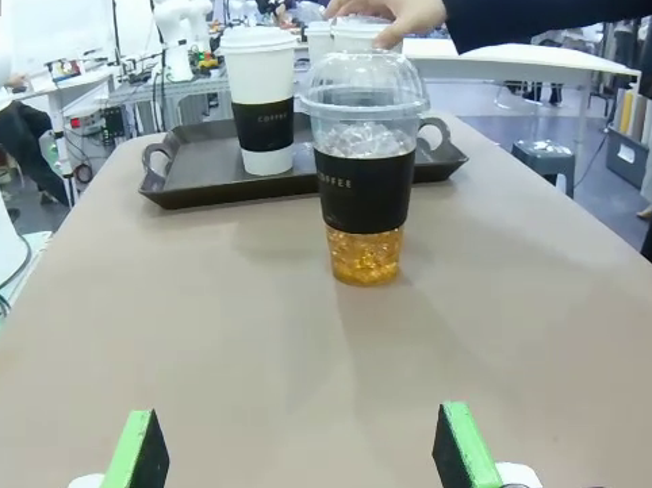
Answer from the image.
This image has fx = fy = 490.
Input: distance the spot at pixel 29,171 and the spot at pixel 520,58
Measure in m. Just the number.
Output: 2.800
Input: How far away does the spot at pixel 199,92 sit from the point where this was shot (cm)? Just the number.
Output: 221.0
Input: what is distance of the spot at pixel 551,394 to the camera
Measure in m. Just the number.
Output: 0.271
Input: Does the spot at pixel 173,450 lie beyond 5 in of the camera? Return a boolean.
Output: True
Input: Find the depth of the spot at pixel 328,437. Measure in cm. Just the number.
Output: 25.8
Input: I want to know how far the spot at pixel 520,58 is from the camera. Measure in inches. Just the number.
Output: 70.1
